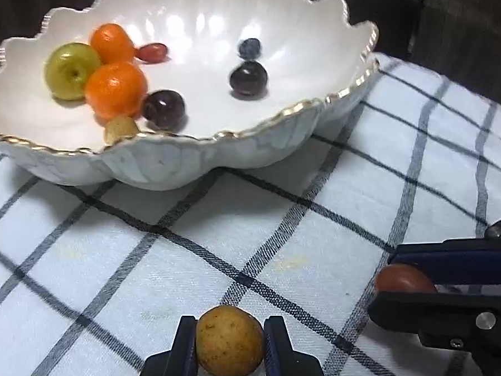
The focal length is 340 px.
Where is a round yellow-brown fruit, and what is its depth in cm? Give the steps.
Pixel: (230, 350)
Edge pixels: (196, 342), (264, 342)
Apparent span = 264 - 196 = 68 px
Actual span ≈ 2.2 cm
Distance = focal length * actual span / apparent span = 340 * 2.2 / 68 = 11.0 cm
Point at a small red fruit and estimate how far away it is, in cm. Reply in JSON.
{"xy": [154, 53], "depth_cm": 26.1}
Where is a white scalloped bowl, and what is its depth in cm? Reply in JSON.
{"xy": [179, 162], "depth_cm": 13.3}
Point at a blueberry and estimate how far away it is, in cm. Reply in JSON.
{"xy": [249, 48], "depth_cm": 26.0}
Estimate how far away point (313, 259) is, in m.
0.163
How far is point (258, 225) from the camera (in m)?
0.176
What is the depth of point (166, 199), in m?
0.187
